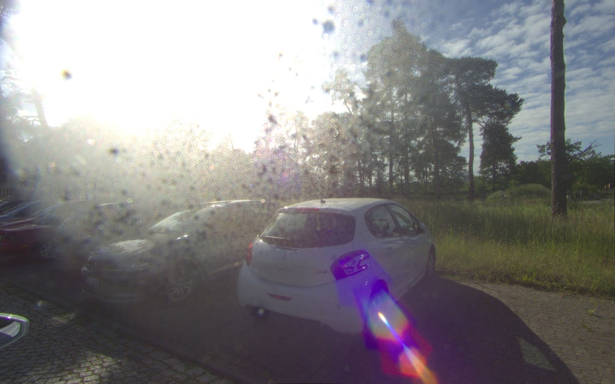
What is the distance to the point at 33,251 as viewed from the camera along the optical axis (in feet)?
25.9

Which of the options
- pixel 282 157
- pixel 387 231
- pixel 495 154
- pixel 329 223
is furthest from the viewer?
pixel 282 157

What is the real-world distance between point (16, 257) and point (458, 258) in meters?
10.8

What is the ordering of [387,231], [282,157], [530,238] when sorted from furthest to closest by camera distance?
[282,157]
[530,238]
[387,231]

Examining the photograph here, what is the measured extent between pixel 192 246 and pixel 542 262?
20.1 ft

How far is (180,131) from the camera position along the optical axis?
106 feet

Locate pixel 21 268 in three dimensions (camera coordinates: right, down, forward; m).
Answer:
(-6.43, 1.52, 7.06)

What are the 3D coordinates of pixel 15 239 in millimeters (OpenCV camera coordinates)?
(-6887, 936, 7408)

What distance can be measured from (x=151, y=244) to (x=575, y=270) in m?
6.96

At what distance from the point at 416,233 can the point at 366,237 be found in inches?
70.6

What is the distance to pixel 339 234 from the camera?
10.6 ft

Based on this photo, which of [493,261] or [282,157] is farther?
[282,157]

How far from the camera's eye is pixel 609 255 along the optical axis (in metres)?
6.12

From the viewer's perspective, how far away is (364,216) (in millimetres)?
3493

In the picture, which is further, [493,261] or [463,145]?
[463,145]

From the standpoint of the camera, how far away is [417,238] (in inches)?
184

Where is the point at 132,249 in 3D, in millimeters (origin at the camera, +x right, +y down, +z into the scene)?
(-2455, 698, 4392)

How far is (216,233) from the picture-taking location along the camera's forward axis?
500 cm

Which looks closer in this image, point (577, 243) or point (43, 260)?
point (577, 243)

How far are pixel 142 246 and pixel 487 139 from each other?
46.3 m

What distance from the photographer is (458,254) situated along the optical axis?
21.4ft

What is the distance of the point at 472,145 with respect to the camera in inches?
1621

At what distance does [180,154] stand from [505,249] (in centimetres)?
3107
